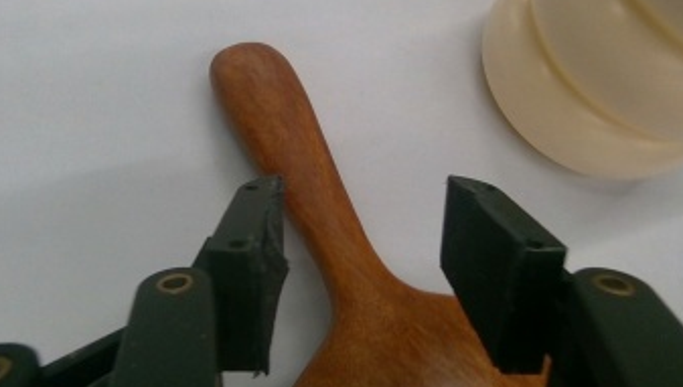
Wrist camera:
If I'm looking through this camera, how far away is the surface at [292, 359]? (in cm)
13.7 cm
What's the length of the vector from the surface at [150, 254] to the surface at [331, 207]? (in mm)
60 mm
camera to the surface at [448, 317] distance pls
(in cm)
10.3 cm
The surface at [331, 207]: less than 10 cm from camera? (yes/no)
No
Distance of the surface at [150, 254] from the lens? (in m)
0.137 m
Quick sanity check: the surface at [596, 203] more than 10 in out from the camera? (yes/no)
No
